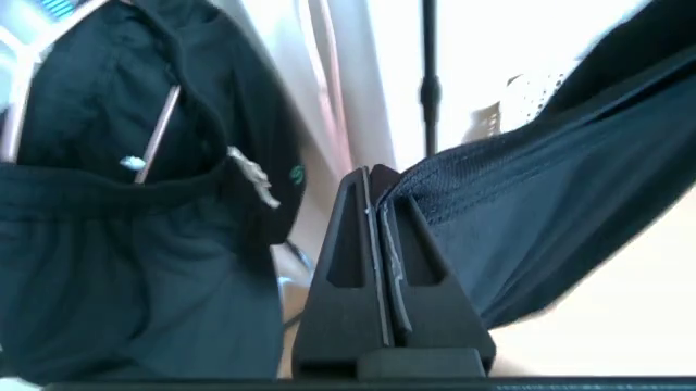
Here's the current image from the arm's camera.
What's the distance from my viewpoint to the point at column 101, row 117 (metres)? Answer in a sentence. In camera coordinates, the point at column 101, row 117 has a depth of 0.407 m.
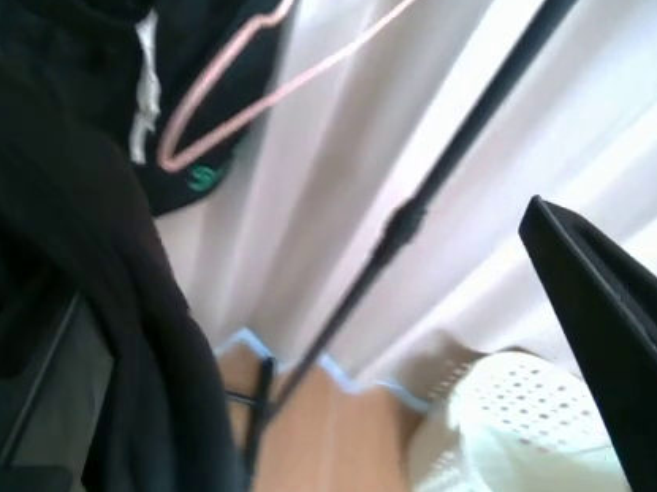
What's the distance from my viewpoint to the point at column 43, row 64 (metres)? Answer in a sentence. In camera coordinates, the point at column 43, row 64 has a depth of 0.395 m.
